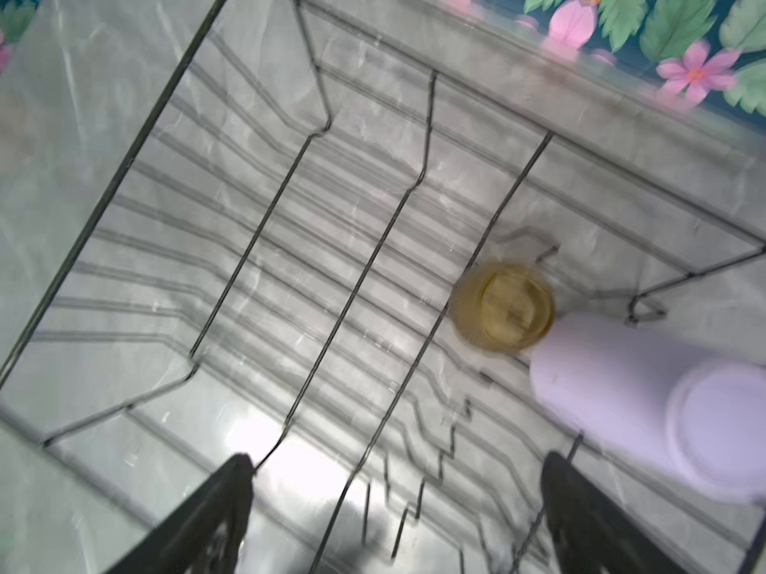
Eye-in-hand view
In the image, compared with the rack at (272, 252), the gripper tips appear lower.
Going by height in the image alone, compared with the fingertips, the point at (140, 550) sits lower.
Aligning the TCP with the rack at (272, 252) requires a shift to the left.
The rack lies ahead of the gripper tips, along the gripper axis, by 24.7 cm.
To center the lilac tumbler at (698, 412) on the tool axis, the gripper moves 13.8 cm right and 2.8 cm down.
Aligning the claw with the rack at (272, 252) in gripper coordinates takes 11.9 cm left and 3.6 cm down.
